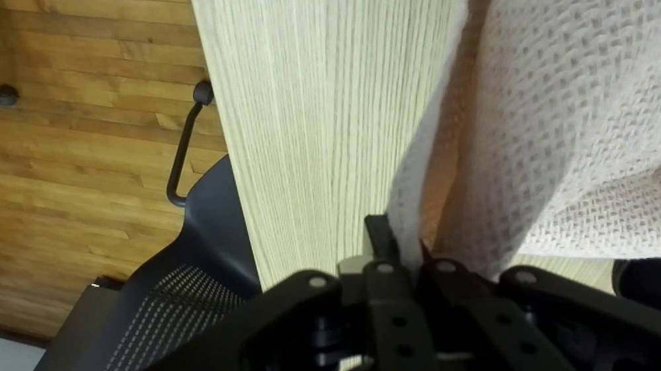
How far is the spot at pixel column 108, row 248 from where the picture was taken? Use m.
2.02m
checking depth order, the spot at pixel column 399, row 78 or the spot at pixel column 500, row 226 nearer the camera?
the spot at pixel column 500, row 226
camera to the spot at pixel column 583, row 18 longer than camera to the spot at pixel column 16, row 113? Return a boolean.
false
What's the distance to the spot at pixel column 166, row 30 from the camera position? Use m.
1.21m
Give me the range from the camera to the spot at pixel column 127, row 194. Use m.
1.73m
